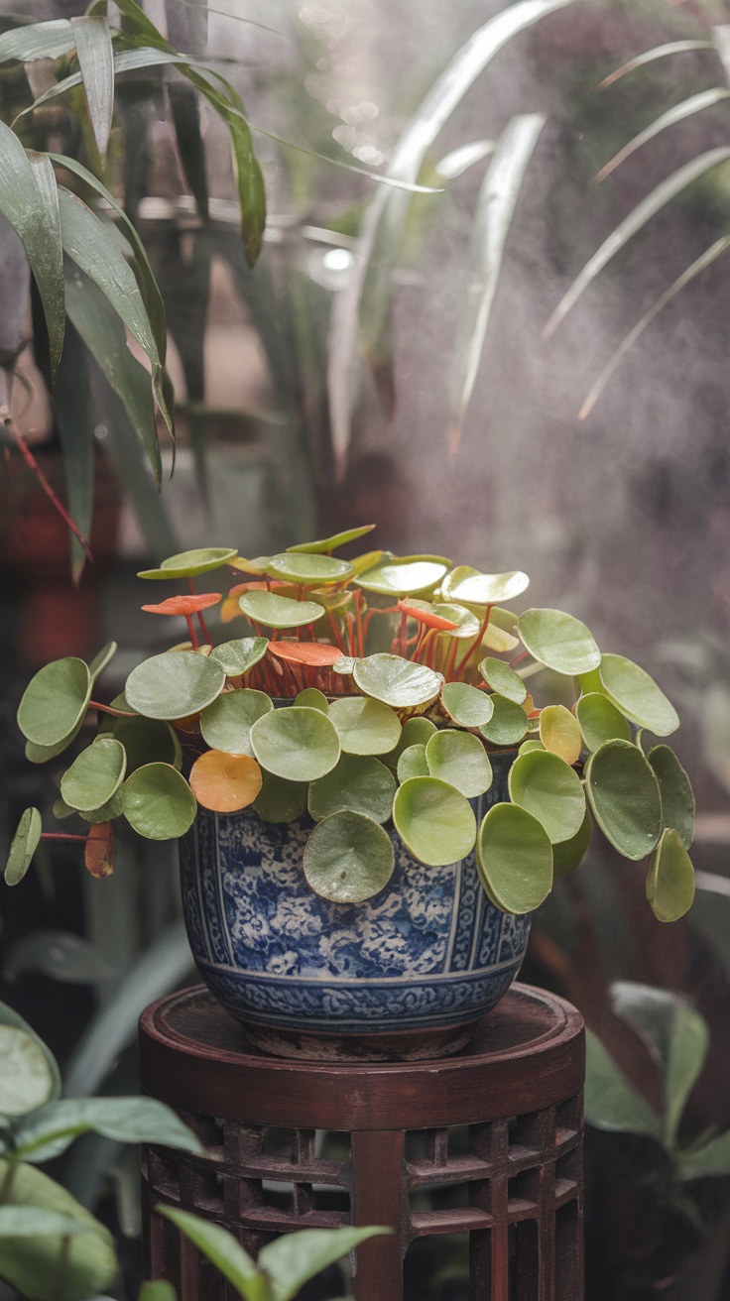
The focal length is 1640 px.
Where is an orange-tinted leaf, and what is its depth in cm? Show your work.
Pixel: (184, 604)
Opposite edges: (143, 609), (221, 597)
Apparent span = √((221 - 143)² + (609 - 597)²) = 79 px
Actual span ≈ 4.8 cm
Depth = focal length · actual span / apparent span = 1640 · 4.8 / 79 = 99.6 cm
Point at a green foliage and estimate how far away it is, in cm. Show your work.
Pixel: (378, 728)
Opposite edges: (24, 696), (679, 764)
Apparent span = √((679 - 24)² + (764 - 696)²) = 659 px
Actual span ≈ 39.6 cm
Depth = focal length · actual span / apparent span = 1640 · 39.6 / 659 = 98.5 cm
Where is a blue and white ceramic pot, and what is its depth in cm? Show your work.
Pixel: (342, 949)
Opposite edges: (183, 904), (509, 985)
Apparent span = √((509 - 183)² + (985 - 904)²) = 336 px
Actual span ≈ 20.0 cm
Depth = focal length · actual span / apparent span = 1640 · 20.0 / 336 = 97.6 cm
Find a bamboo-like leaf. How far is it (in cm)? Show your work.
Pixel: (488, 257)
Opposite edges: (451, 451), (520, 116)
Apparent span = √((520 - 451)² + (451 - 116)²) = 342 px
Actual span ≈ 26.9 cm
Depth = focal length · actual span / apparent span = 1640 · 26.9 / 342 = 129.0 cm
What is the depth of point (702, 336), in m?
1.458
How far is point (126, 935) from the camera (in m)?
1.459
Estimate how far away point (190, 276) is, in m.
1.444
